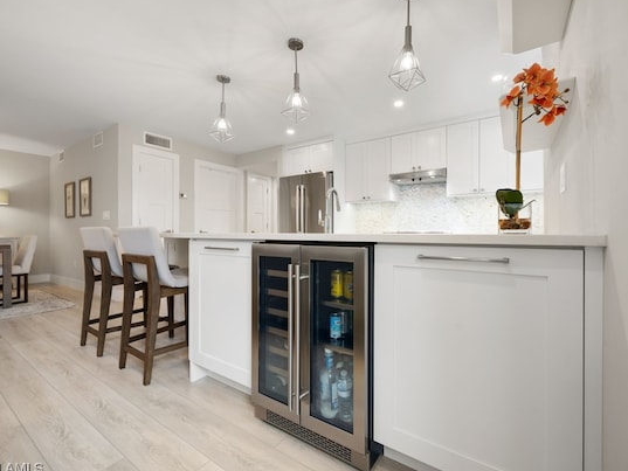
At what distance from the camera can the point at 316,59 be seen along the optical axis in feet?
8.39

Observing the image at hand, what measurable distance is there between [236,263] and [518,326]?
124 centimetres

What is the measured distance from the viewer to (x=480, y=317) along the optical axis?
0.89 meters

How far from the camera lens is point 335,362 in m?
1.27

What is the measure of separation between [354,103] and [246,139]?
7.08 feet

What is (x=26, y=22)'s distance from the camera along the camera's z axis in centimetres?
229

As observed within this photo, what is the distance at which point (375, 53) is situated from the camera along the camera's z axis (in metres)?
2.42

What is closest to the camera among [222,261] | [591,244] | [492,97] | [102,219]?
[591,244]

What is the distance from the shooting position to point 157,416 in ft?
5.08

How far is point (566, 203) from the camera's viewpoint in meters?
1.17

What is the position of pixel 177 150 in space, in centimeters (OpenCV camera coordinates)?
(-217, -137, 496)

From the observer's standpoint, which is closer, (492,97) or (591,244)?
(591,244)

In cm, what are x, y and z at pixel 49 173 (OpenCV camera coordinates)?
(-496, -117, 603)

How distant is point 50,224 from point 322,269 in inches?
269

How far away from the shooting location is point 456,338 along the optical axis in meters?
0.93

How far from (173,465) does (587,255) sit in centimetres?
161

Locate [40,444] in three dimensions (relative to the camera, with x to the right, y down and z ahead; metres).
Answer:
(-1.16, 0.90, 1.38)

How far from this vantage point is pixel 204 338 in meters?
1.78

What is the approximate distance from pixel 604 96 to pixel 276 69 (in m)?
2.59

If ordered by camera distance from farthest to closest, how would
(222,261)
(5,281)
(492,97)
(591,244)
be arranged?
(5,281) > (492,97) > (222,261) > (591,244)

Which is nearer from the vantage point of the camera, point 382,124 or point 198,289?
point 198,289

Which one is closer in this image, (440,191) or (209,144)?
(440,191)

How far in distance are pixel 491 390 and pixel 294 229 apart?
13.0 ft
